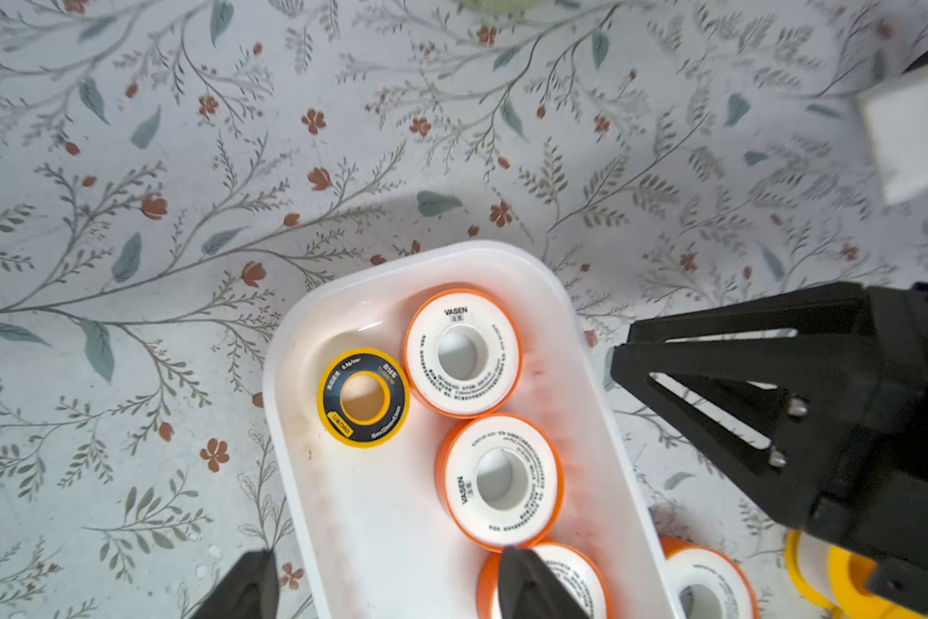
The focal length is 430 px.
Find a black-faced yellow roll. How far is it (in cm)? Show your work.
Position in the image: (362, 392)
Endpoints: (318, 398), (408, 398)
Size in pixels = 408 - 318 = 90 px
Physical size: about 5.1 cm
Depth = focal length * physical size / size in pixels = 430 * 5.1 / 90 = 24.4 cm
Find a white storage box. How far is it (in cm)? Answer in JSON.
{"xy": [392, 564], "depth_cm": 24.8}
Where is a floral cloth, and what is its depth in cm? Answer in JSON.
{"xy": [115, 149], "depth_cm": 27.0}
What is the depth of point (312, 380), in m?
0.259
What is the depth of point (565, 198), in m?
0.300
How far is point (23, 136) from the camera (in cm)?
26.5
